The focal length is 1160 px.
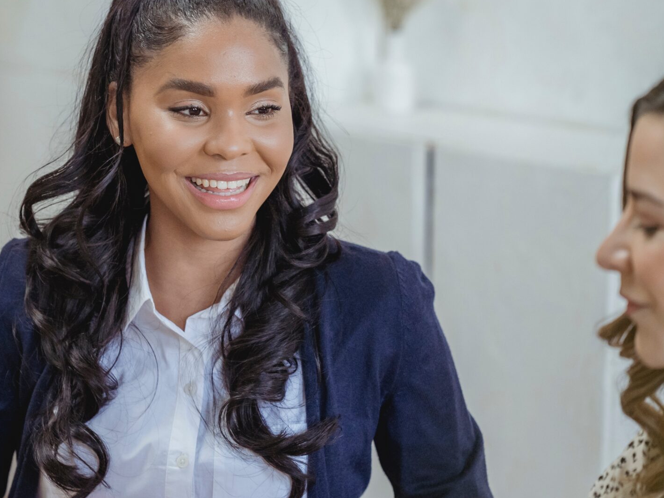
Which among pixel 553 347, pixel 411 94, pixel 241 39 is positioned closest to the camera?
pixel 241 39

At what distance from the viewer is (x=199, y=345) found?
137cm

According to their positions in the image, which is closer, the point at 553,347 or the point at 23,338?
the point at 23,338

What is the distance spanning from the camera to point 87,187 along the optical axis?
1.41 metres

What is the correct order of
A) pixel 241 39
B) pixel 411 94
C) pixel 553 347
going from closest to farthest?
pixel 241 39 → pixel 553 347 → pixel 411 94

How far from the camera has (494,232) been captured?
262cm

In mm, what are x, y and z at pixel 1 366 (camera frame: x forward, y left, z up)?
(1378, 388, -138)

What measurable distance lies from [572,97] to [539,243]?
58 cm

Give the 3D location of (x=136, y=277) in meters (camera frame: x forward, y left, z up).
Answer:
(1.40, 0.23, -0.03)

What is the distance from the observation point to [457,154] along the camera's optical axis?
8.74ft

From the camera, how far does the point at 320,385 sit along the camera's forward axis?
1364mm

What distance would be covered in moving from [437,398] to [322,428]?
0.15 meters

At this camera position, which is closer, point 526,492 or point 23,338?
point 23,338

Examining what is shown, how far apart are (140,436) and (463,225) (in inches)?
57.5

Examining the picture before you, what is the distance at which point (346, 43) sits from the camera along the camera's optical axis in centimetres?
318

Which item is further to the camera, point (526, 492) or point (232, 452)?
point (526, 492)

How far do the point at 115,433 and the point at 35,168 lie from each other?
7.38 ft

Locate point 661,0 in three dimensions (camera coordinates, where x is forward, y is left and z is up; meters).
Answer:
(2.69, -0.77, 0.58)

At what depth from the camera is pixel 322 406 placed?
136 centimetres

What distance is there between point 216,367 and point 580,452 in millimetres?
1374

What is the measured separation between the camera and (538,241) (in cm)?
252

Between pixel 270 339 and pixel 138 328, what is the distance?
163mm

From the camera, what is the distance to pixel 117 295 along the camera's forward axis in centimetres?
141
